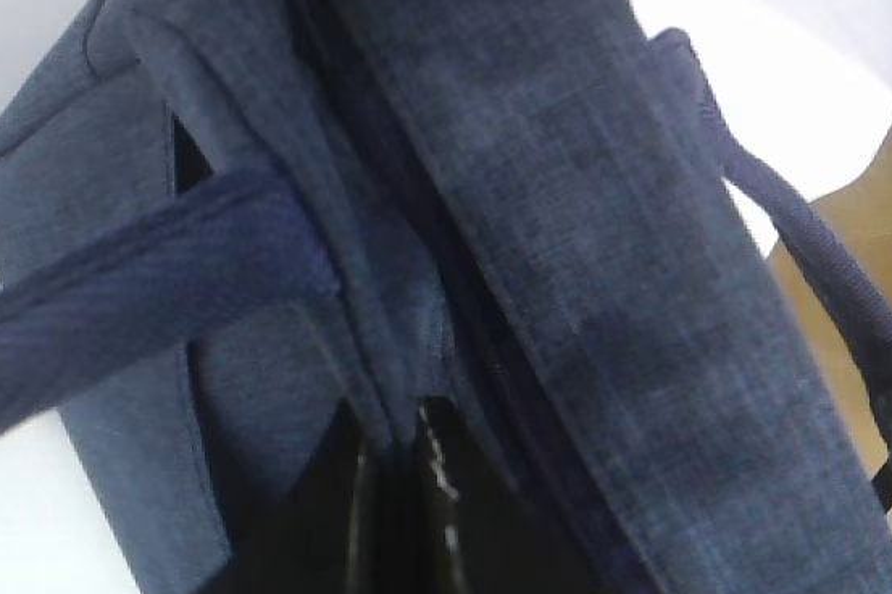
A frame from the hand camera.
Relative to the gripper, the bag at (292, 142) is on the left.
As shown by the wrist cam, the gripper reaches the bag in aim by moving up.
From the lens, the bag is about 10 centimetres away.
